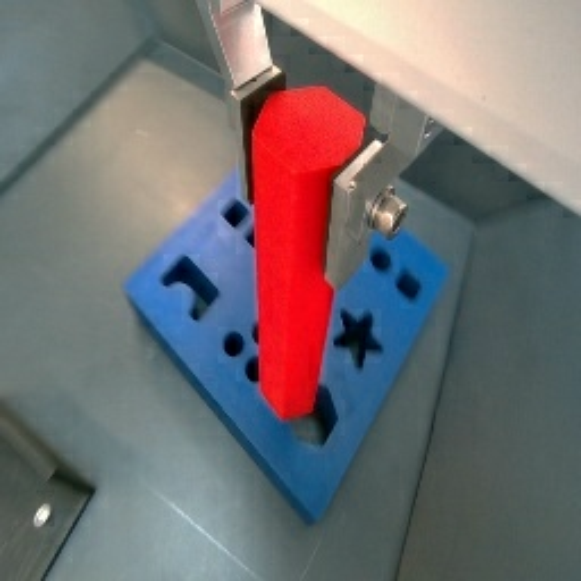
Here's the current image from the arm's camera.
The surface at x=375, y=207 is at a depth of 4 inches.
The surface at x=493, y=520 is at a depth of 11 inches.
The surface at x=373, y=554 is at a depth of 12 inches.
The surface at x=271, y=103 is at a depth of 5 inches.
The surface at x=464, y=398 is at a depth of 13 inches.
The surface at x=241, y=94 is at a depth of 5 inches.
